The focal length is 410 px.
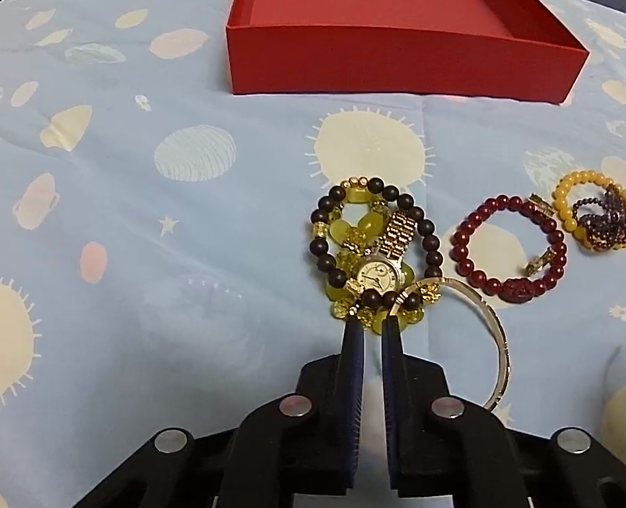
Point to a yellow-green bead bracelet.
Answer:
[365, 192]

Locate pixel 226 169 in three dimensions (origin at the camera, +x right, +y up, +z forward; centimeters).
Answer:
(-4.6, 4.3, 20.6)

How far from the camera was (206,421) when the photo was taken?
14.3 centimetres

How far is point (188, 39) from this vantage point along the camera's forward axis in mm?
276

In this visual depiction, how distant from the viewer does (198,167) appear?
0.678 feet

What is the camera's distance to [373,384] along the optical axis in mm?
151

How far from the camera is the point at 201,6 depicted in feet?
1.01

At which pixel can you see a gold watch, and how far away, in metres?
[380,278], 0.165 metres

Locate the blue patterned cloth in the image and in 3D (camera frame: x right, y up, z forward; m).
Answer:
[140, 255], at (-0.081, -0.002, 0.178)

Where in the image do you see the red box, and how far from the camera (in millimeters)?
(405, 70), 227 millimeters

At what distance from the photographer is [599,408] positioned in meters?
0.14

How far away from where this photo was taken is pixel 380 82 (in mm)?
233

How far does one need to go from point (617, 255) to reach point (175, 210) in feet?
0.78

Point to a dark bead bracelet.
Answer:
(319, 216)

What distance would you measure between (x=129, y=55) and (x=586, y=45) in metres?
0.43

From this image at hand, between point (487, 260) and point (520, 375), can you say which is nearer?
point (520, 375)

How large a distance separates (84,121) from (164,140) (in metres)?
0.07

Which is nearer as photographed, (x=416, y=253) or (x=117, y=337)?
(x=117, y=337)

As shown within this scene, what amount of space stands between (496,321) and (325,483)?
123 millimetres

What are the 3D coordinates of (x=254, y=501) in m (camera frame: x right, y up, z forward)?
(-0.011, -0.040, 0.056)

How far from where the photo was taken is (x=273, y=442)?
7.2cm

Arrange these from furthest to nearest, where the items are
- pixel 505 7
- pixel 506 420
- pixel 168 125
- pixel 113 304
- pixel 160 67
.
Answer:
pixel 505 7 → pixel 160 67 → pixel 168 125 → pixel 113 304 → pixel 506 420
